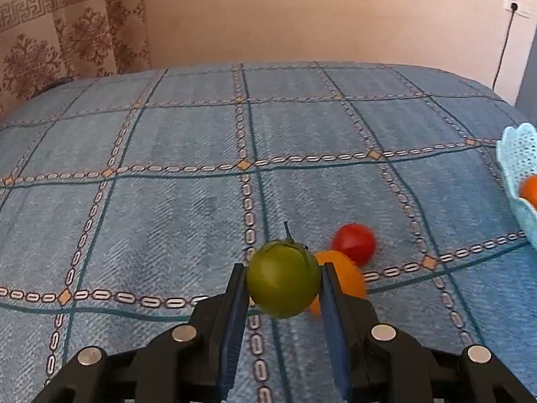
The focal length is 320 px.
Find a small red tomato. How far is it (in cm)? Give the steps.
Pixel: (354, 241)
Edges: (338, 230), (373, 253)
Span in the image = √((373 − 338)² + (253 − 230)²) = 42 px
Physical span ≈ 2.7 cm
Depth = focal length × physical span ÷ span in the image = 320 × 2.7 ÷ 42 = 20.6 cm
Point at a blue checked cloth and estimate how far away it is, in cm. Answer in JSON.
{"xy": [112, 203], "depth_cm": 23.1}
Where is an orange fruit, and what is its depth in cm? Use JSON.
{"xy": [348, 273], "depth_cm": 16.9}
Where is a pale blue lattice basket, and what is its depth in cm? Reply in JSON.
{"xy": [526, 152], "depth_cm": 26.3}
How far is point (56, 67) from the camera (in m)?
0.459
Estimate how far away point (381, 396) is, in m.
0.064
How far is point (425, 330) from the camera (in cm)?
16.8
